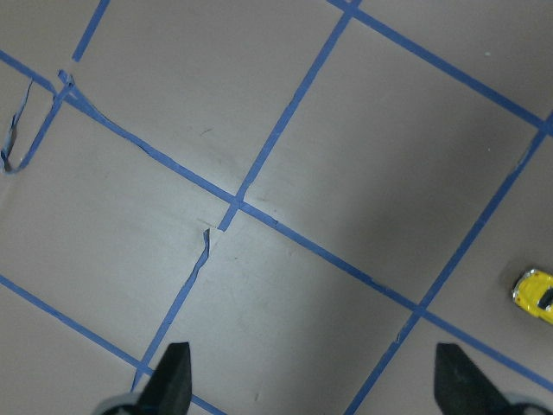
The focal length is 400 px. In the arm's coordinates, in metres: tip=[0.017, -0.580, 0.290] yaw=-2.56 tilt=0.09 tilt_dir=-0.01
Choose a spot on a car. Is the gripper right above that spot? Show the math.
Car: pixel (532, 290)
Going straight down, the gripper lands at: (311, 242)
Offset right in the picture: about 0.229 m
Offset up in the picture: about -0.048 m
Picture right, in the arm's axes = (cos(yaw), sin(yaw)) = (cos(-2.56), sin(-2.56)) = (-0.836, -0.549)
Picture up, in the arm's axes = (-sin(yaw), cos(yaw)) = (0.549, -0.836)
Move = offset right * picture right + offset up * picture up = 0.229 * (-0.836, -0.549) + (-0.048) * (0.549, -0.836) = (-0.218, -0.086) m
Target = tip + move = (0.017, -0.580) + (-0.218, -0.086) = (-0.201, -0.666) m
Distance to move = sqrt((-0.218)^2 + (-0.086)^2) = 0.234 m
Lined up (within 0.02 m)? 0.234 >= 0.02, so no
